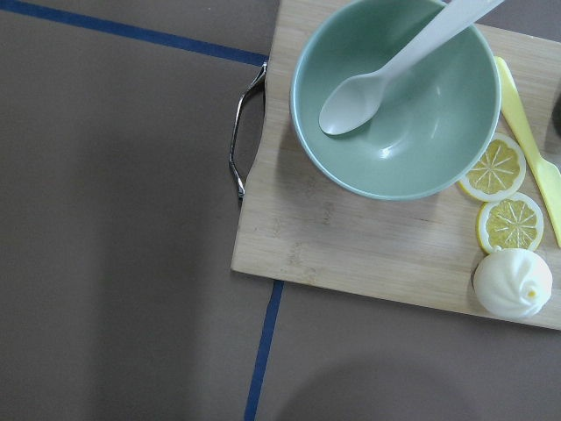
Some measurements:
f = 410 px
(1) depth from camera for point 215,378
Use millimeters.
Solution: 354 millimeters
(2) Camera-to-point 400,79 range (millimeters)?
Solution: 305 millimeters
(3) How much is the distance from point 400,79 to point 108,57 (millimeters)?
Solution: 237 millimeters
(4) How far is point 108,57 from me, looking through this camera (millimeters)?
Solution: 337 millimeters
